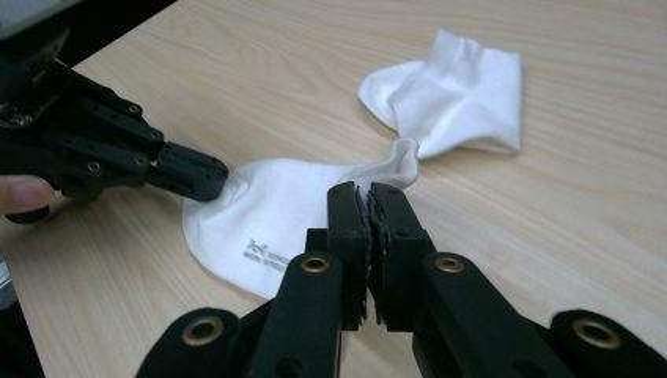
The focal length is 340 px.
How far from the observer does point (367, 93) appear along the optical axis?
235 millimetres

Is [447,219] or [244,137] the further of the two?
[244,137]

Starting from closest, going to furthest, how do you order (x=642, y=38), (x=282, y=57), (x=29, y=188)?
(x=29, y=188), (x=642, y=38), (x=282, y=57)

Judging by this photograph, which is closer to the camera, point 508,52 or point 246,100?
point 508,52

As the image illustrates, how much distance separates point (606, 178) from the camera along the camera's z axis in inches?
6.92

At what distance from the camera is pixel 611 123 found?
0.194 metres

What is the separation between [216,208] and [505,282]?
0.163 metres

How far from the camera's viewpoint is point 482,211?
180mm

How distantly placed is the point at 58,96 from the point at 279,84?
0.148m

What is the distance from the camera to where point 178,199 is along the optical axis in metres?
0.233

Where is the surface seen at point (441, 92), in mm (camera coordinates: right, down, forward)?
(66, -59, 207)

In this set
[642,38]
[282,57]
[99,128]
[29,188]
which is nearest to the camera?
[29,188]

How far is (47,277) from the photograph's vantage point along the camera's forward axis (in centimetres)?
21.8

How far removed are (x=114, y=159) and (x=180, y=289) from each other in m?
0.079

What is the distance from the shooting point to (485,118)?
193 mm

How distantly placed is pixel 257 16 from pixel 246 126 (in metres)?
0.168

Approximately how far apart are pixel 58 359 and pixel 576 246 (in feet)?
0.893

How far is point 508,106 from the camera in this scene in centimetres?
20.0

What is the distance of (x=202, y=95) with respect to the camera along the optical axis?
0.979 feet

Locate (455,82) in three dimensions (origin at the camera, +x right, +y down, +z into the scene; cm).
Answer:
(7.7, -6.6, 21.4)

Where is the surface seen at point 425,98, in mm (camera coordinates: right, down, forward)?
(55, -53, 202)

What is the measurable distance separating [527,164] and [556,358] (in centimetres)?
16.7

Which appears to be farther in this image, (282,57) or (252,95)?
(282,57)
